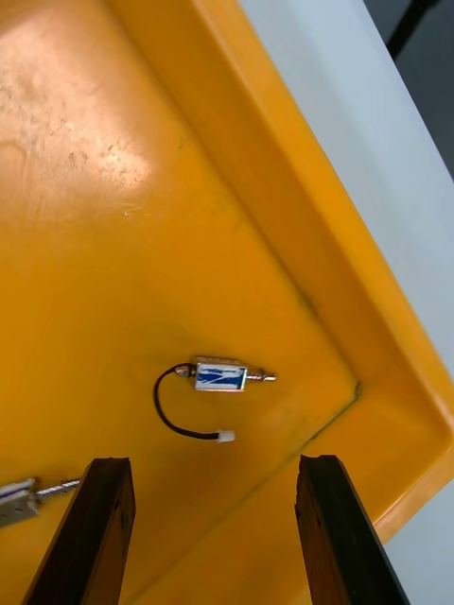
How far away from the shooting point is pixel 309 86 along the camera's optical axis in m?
0.21

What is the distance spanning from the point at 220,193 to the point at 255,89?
74 millimetres

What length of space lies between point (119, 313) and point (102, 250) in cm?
3.5

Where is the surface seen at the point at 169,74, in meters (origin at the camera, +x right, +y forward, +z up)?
(-0.023, 0.177, 0.105)

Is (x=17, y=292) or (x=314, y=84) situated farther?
(x=314, y=84)

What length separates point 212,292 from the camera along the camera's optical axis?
0.700 feet

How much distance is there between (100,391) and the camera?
0.665 feet

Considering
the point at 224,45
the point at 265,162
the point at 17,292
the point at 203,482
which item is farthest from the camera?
the point at 203,482

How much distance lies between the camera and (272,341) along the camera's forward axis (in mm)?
228

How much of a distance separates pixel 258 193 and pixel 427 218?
0.14 m

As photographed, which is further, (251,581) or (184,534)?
(184,534)

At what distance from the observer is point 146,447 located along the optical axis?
214 mm

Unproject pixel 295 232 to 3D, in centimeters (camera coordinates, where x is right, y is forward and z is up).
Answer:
(3.8, 18.2, 3.0)

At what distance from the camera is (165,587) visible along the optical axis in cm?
22.1

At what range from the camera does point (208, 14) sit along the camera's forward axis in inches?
5.07

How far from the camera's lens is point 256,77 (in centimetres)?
13.6

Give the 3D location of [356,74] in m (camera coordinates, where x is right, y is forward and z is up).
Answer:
(0.083, 0.221, 0.132)

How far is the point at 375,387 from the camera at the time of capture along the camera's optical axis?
0.771 feet

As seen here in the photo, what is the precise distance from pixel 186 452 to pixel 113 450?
0.142 feet

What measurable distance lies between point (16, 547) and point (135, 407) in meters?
0.10

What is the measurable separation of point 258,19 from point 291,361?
0.647ft

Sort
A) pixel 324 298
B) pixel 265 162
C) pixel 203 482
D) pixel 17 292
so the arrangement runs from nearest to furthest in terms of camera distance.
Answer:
1. pixel 265 162
2. pixel 17 292
3. pixel 324 298
4. pixel 203 482
